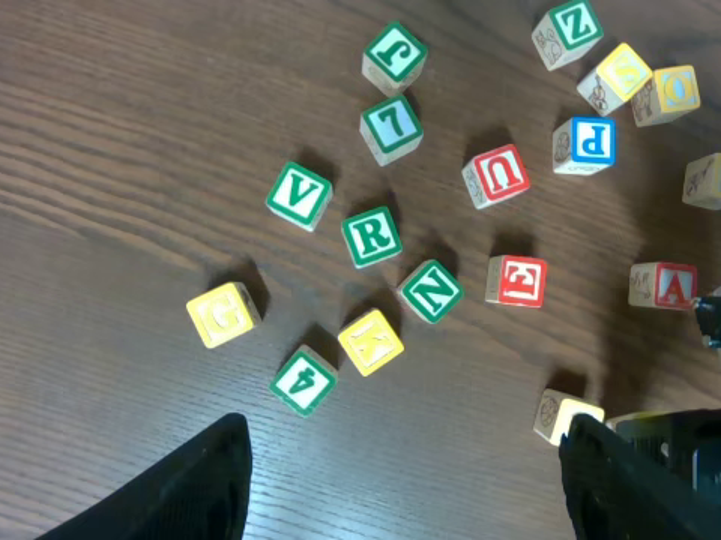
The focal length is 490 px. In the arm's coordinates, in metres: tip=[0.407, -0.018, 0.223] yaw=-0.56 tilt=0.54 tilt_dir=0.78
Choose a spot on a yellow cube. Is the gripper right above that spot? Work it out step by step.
Yellow cube: pixel (371, 342)
Where the gripper would land: (355, 348)
Gap right in the picture: about 0.010 m
Gap up in the picture: about 0.004 m
Picture right, in the arm's axes = (cos(yaw), sin(yaw)) = (cos(-0.56), sin(-0.56)) = (0.847, -0.531)
Picture up, in the arm's axes = (-sin(yaw), cos(yaw)) = (0.531, 0.847)
Move = gap right * picture right + gap up * picture up = 0.010 * (0.847, -0.531) + 0.004 * (0.531, 0.847) = (0.011, -0.002) m
Target = tip + move = (0.407, -0.018) + (0.011, -0.002) = (0.418, -0.020) m
Distance to move = sqrt(0.011^2 + (-0.002)^2) = 0.011 m
Lined up (within 0.02 m)? 0.011 < 0.02, so yes
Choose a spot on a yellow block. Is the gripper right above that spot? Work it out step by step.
Yellow block: pixel (625, 72)
Where the gripper would land: (355, 348)
Gap right in the picture: about 0.173 m
Gap up in the picture: about 0.181 m
Picture right, in the arm's axes = (cos(yaw), sin(yaw)) = (cos(-0.56), sin(-0.56)) = (0.847, -0.531)
Picture up, in the arm's axes = (-sin(yaw), cos(yaw)) = (0.531, 0.847)
Move = gap right * picture right + gap up * picture up = 0.173 * (0.847, -0.531) + 0.181 * (0.531, 0.847) = (0.243, 0.061) m
Target = tip + move = (0.407, -0.018) + (0.243, 0.061) = (0.650, 0.043) m
Distance to move = sqrt(0.243^2 + 0.061^2) = 0.251 m
Lined up (within 0.02 m)? 0.251 >= 0.02, so no
